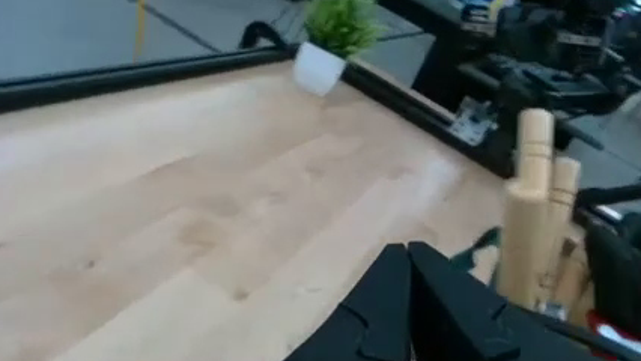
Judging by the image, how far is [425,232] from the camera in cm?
52.6

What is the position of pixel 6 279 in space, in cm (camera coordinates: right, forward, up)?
(-18.0, 29.2, -5.7)

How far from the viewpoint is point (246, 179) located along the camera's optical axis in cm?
47.4

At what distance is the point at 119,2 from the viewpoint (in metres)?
3.068

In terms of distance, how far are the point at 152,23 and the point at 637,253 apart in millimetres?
3182

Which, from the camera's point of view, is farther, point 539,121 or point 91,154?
point 91,154

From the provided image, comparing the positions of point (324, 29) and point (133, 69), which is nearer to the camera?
point (133, 69)

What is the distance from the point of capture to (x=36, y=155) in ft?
1.265

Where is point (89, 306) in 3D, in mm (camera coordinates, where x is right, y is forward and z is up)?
(-136, 299, -74)

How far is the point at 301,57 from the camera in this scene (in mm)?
699

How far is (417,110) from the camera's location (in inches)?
31.80

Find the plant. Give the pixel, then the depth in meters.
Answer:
(339, 26), 0.666 meters

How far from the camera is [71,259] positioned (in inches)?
12.65

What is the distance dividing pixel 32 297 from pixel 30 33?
8.033 feet

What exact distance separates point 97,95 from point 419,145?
436 mm

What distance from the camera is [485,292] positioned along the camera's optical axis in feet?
0.253

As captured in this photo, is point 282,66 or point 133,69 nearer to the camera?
point 133,69

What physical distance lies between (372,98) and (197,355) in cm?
59.5
